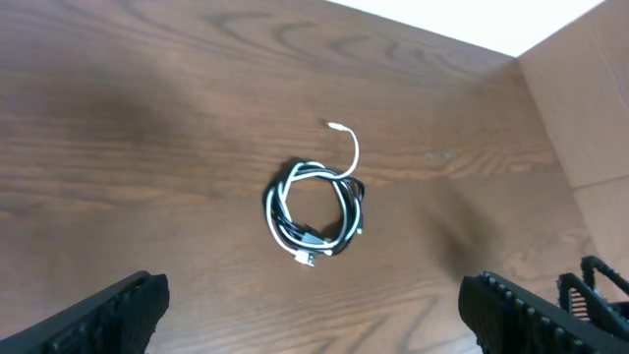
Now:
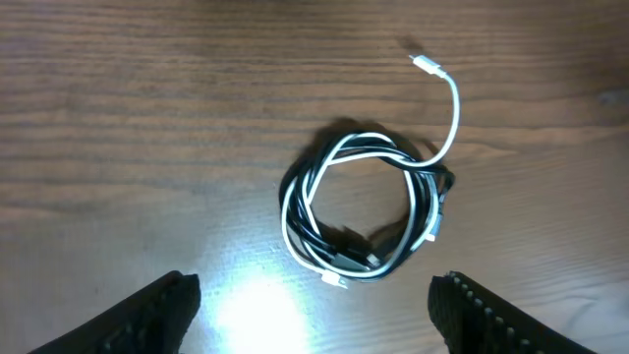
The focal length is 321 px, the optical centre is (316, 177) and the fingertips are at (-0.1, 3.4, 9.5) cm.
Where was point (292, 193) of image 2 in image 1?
[272, 196]
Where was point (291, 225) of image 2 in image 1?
[274, 216]
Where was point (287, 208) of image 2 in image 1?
[270, 207]
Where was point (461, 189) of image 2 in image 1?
[368, 201]
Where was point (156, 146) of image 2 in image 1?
[185, 166]
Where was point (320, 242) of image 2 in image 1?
[293, 227]
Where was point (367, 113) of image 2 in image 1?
[307, 155]
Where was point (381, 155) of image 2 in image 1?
[320, 175]
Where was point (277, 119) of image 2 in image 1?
[257, 155]
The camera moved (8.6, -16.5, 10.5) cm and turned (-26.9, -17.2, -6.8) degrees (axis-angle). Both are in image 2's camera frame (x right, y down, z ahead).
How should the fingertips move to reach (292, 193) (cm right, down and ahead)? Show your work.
Same point in image 1: (272, 196)
Lens distortion: small
Corrected for the turn = (272, 196) rotated by (26.9, 17.2, 6.8) degrees = (379, 36)
Parallax in y = 36 - 193 = -157 px
Pixels from centre = 36 - 177 = -141 px
Depth = (focal length * move down - pixels from centre * move ahead) / parallax = (321 * (-16.5) - (-141) * 10.5) / (-157) = (-5296.5 - (-1480.5)) / (-157) = -3816 / (-157) = 24.3 cm
Right of the camera = (x - centre x) * depth / focal length = (292 - 316) * 24.3 / 321 = -1.8 cm
Down from the camera = (y - centre y) * depth / focal length = (193 - 177) * 24.3 / 321 = 1.2 cm
Offset = (right, down, depth) - fingertips = (-1.8, 1.2, 24.3) - (-0.1, 3.4, 9.5) = (-1.7, -2.2, 14.8) cm
Between the fingers? no
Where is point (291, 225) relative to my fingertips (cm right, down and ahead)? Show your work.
Same point in image 1: (274, 216)
Lens distortion: small
Corrected for the turn = (274, 216) rotated by (26.9, 17.2, 6.8) degrees = (378, 60)
Parallax in y = 60 - 225 = -165 px
Pixels from centre = 60 - 177 = -117 px
Depth = (focal length * move down - pixels from centre * move ahead) / parallax = (321 * (-16.5) - (-117) * 10.5) / (-165) = (-5296.5 - (-1228.5)) / (-165) = -4068 / (-165) = 24.7 cm
Right of the camera = (x - centre x) * depth / focal length = (291 - 316) * 24.7 / 321 = -1.9 cm
Down from the camera = (y - centre y) * depth / focal length = (225 - 177) * 24.7 / 321 = 3.7 cm
Offset = (right, down, depth) - fingertips = (-1.9, 3.7, 24.7) - (-0.1, 3.4, 9.5) = (-1.8, 0.3, 15.2) cm
Between the fingers? no
